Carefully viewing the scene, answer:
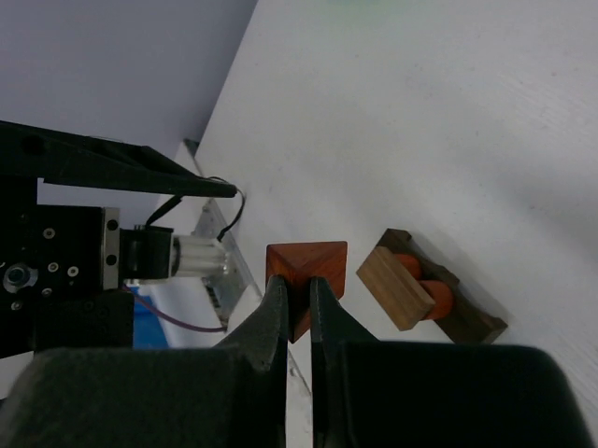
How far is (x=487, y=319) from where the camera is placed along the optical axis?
265 mm

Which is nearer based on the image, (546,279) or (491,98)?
(546,279)

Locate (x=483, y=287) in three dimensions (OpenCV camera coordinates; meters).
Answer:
(0.137, 0.045, 0.283)

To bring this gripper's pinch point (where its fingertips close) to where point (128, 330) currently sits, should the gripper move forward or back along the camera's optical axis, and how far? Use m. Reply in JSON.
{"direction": "forward", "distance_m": 0.064}

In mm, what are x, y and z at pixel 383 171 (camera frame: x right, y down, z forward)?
(76, -58, 365)

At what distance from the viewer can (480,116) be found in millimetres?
295

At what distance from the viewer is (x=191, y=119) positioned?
28.85 inches

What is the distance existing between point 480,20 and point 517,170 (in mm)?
133

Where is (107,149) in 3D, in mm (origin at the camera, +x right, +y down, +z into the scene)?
(-93, -38, 171)

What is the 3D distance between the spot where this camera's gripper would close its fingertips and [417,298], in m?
0.13

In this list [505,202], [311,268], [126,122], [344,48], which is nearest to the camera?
[311,268]

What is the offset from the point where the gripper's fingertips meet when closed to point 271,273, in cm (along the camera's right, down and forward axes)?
(-1.3, 0.0, 0.6)

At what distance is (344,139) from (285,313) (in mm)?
338

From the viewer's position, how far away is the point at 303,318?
13.6cm

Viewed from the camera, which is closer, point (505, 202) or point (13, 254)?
point (13, 254)

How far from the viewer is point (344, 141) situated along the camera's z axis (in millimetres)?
411

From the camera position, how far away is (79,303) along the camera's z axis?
19.4 centimetres

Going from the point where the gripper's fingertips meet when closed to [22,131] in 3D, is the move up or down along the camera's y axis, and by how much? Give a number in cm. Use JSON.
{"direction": "up", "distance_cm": 5.9}

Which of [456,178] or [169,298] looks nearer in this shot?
[456,178]

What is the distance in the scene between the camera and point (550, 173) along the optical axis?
25.5 cm

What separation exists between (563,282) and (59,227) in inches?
12.34

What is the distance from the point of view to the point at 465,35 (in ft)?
1.01

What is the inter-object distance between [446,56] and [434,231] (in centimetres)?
15.6

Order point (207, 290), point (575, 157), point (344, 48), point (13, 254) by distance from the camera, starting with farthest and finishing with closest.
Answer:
point (207, 290)
point (344, 48)
point (575, 157)
point (13, 254)

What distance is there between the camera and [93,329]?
20.0 cm

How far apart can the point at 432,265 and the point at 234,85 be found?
0.49 meters

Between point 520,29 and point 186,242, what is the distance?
47.6cm
